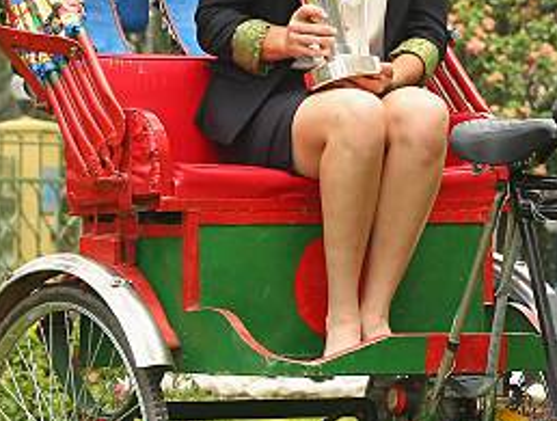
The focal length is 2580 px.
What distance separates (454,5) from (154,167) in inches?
451

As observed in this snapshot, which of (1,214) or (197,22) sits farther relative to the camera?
(1,214)

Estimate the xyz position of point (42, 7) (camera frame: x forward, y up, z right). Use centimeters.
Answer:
(648, 51, -59)

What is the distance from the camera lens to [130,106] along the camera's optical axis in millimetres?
6504

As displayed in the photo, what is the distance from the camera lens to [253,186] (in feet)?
19.7

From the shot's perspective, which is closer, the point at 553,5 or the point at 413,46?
the point at 413,46

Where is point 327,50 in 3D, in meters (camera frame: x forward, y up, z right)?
(6.05, 0.38, 0.11)

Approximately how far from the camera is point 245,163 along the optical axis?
6304 millimetres

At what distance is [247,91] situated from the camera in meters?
6.27

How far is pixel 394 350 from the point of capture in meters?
5.86

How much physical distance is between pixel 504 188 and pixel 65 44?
1.15m

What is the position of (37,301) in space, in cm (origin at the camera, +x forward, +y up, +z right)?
(630, -22, -58)

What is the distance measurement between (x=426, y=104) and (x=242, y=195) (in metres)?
0.48

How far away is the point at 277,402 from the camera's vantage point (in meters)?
6.64

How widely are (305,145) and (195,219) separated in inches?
12.0

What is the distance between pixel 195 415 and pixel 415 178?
0.92 metres

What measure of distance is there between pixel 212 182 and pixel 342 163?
323mm

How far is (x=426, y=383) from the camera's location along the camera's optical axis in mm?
6052

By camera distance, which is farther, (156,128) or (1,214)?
(1,214)

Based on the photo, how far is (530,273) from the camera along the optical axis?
5989 millimetres

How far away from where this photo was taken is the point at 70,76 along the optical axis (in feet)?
20.9
